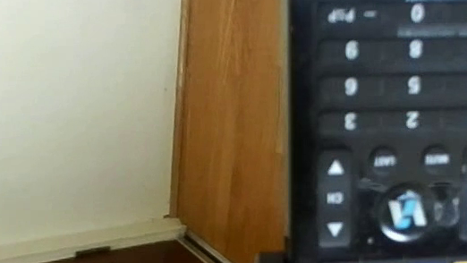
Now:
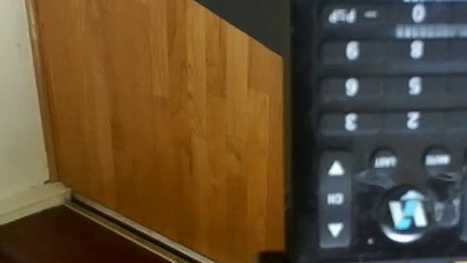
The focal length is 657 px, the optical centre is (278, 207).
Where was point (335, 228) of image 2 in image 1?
moved
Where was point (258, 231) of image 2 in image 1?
out of view
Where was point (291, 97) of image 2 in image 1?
moved
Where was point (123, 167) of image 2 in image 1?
[236, 214]
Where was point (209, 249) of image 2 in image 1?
out of view
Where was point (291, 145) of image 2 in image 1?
moved
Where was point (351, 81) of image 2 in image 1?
moved
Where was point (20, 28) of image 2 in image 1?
[169, 74]
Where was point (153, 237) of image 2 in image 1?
out of view
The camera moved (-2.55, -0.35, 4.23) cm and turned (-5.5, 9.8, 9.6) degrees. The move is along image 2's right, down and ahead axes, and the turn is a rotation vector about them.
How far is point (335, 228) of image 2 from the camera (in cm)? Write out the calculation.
Match in image 1: it moved, so can't triangulate
Estimated depth ≈ 15.4 cm
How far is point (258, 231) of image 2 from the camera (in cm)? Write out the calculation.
Match in image 1: out of view, so can't triangulate
Estimated depth ≈ 145.1 cm
